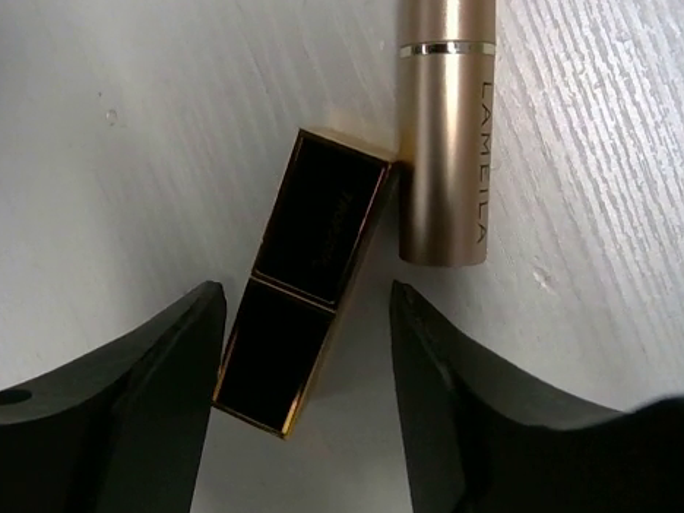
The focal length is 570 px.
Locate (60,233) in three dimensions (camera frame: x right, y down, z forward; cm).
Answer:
(-8.4, -0.7, 16.8)

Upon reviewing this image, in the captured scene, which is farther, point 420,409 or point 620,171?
point 620,171

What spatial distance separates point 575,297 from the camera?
5.61 inches

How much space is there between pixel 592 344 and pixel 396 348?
0.05 meters

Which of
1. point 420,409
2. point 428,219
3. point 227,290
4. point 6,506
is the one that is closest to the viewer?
point 6,506

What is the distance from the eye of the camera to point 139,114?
15.5 centimetres

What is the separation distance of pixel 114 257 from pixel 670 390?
0.502 feet

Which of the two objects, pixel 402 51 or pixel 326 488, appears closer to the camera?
pixel 402 51

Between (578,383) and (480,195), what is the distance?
2.30 inches

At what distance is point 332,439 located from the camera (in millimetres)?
165

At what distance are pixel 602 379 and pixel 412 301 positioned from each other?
0.184ft

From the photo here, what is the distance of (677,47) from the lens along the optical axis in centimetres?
12.6

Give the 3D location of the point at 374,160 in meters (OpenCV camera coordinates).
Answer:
(0.007, -0.021, 0.124)

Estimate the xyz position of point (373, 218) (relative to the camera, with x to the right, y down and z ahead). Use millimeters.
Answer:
(7, -9, 129)

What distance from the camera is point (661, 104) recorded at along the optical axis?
0.13 meters

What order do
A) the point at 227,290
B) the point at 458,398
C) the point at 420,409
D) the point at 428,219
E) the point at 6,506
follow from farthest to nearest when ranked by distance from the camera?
the point at 227,290 → the point at 428,219 → the point at 420,409 → the point at 458,398 → the point at 6,506

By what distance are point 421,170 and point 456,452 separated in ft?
0.23

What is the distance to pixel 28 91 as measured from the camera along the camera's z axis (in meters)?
0.16

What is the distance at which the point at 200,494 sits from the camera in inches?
7.02

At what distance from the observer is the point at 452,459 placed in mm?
77

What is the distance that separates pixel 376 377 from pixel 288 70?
85 millimetres

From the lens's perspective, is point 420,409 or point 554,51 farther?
point 554,51

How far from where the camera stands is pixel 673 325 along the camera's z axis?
13.9 cm
